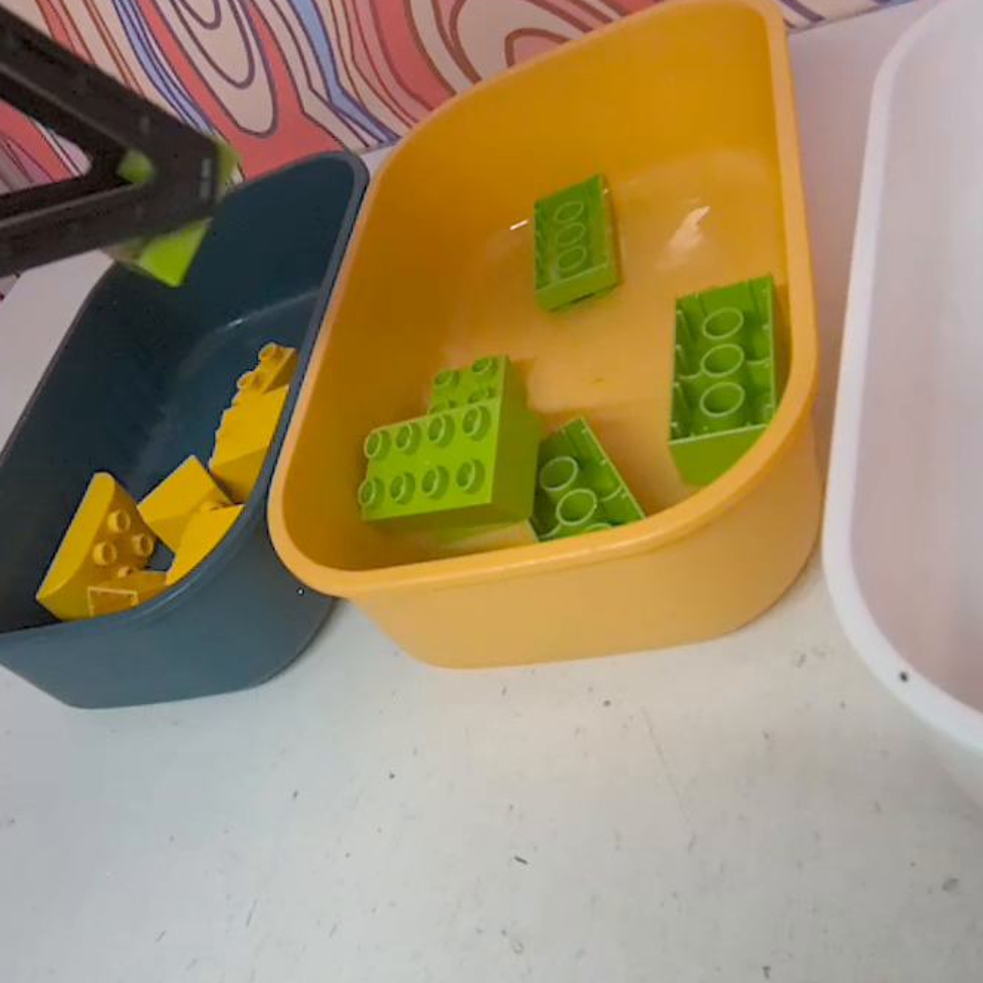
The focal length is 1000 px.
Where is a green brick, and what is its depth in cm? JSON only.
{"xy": [573, 221], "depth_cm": 41.5}
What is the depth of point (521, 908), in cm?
26.4
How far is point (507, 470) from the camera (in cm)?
31.6
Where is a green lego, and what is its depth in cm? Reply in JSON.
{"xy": [454, 461], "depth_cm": 32.4}
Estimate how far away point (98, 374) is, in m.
0.489
